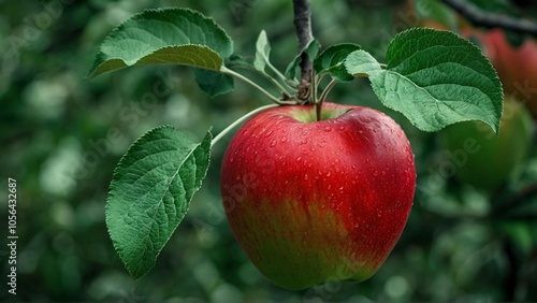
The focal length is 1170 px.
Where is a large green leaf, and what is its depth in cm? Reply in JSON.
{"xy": [437, 81], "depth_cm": 46.6}
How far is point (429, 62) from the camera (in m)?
0.471
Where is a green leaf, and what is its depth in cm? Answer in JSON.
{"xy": [153, 193], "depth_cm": 47.1}
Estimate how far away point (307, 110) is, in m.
0.512
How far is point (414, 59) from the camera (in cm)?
47.3
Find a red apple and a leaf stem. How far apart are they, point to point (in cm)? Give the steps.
Red apple: pixel (318, 191), depth ≈ 47.6 cm
Leaf stem: pixel (256, 86), depth ≈ 49.9 cm
Gap across the image ≈ 5.1 cm
Depth gap = 49.9 − 47.6 = 2.3 cm
Total distance = √(gap across the image² + depth gap²) = √(5.1² + 2.3²) = 5.6 cm
